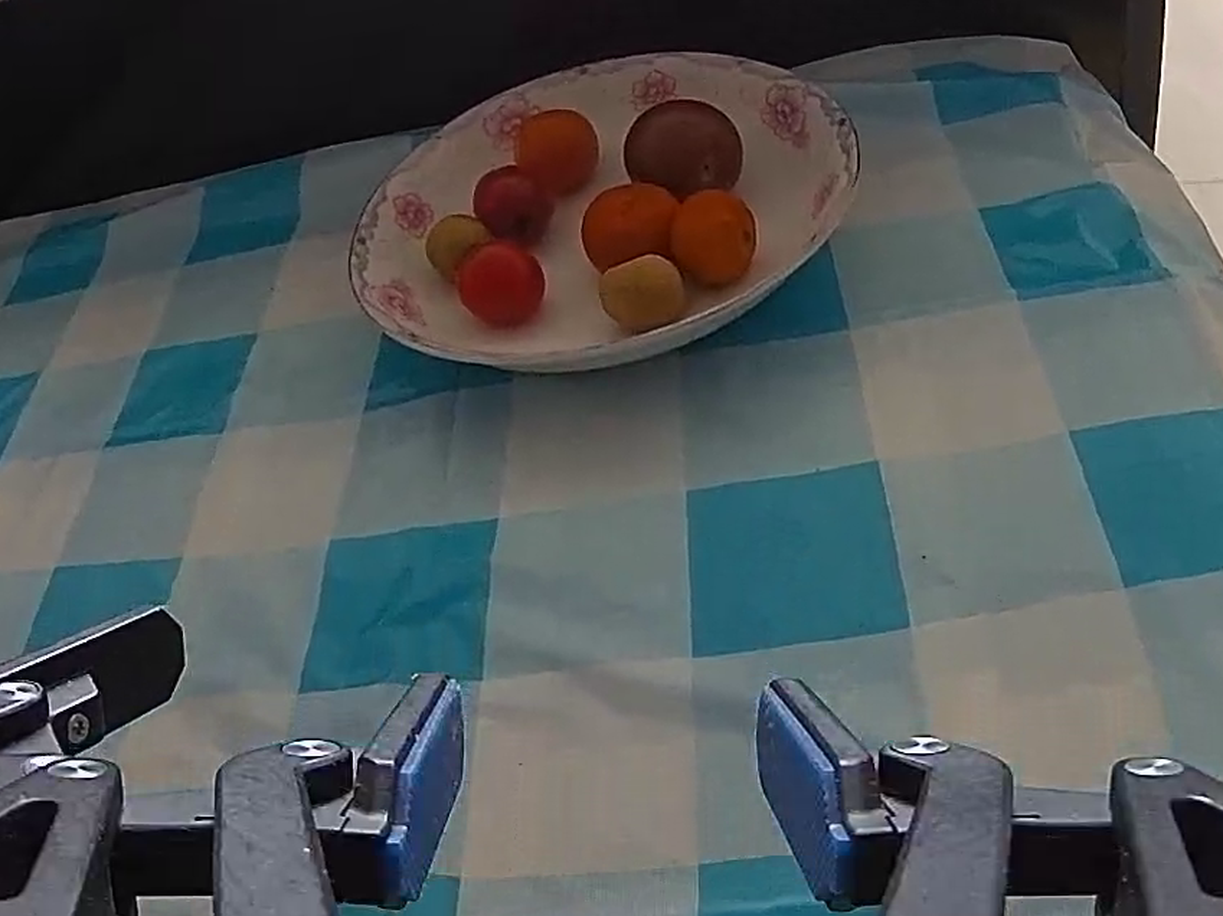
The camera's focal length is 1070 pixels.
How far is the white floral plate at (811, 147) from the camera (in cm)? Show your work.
True span: about 17.4 cm
Edge pixels: (350, 278), (857, 152)
Span in pixels = sqrt((857 - 350)^2 + (278 - 152)^2) = 522 px
Depth = focal length * true span / span in pixels = 1070 * 17.4 / 522 = 35.7 cm
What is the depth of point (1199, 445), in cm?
25.8
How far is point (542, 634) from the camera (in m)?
0.271
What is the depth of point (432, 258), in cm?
36.1
